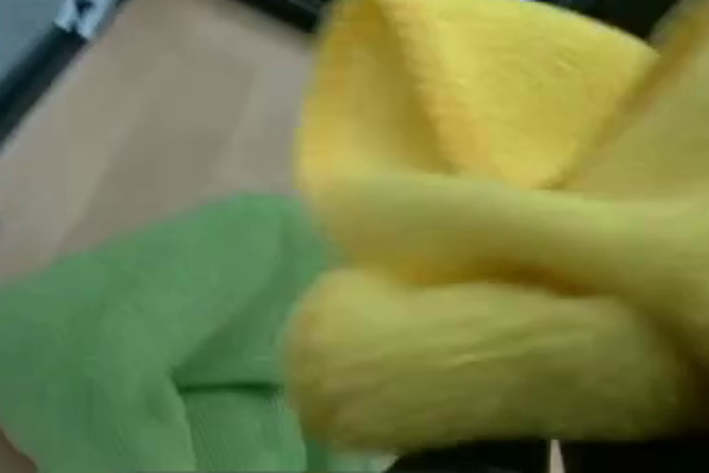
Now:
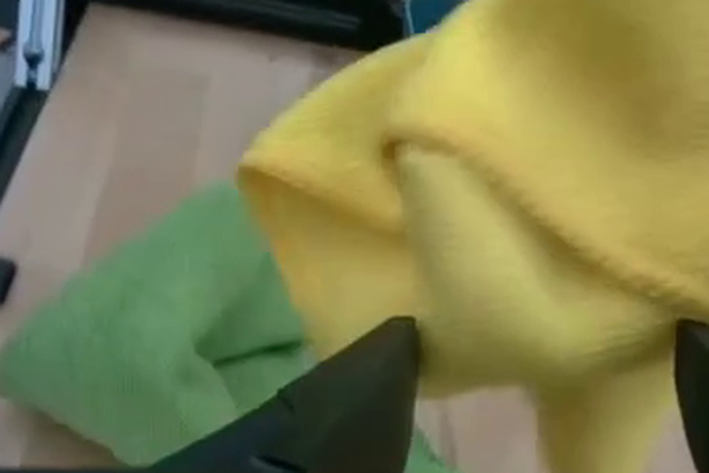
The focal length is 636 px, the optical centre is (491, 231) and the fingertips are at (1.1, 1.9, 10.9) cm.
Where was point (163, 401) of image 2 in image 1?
[116, 428]
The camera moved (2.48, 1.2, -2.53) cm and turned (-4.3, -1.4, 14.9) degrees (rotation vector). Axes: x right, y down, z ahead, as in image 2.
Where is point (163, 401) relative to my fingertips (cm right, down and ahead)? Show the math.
In image 1: (116, 428)
Lens distortion: small
Corrected for the turn = (116, 428) rotated by (4.3, 1.4, -14.9) degrees = (200, 459)
Parallax in y = 459 - 401 = 58 px
Pixels from centre = 459 - 231 = 228 px
Depth = (focal length * move down - pixels from centre * move ahead) / parallax = (636 * 1.2 - 228 * (-2.53)) / 58 = (763.2 - (-576.84)) / 58 = 1340.04 / 58 = 23.1 cm
Right of the camera = (x - centre x) * depth / focal length = (163 - 491) * 23.1 / 636 = -11.9 cm
Down from the camera = (y - centre y) * depth / focal length = (401 - 231) * 23.1 / 636 = 6.2 cm
From the fingertips = (right, down, depth) - fingertips = (-11.9, 6.2, 23.1) - (1.1, 1.9, 10.9) = (-13.0, 4.3, 12.2) cm
Between the fingers? no
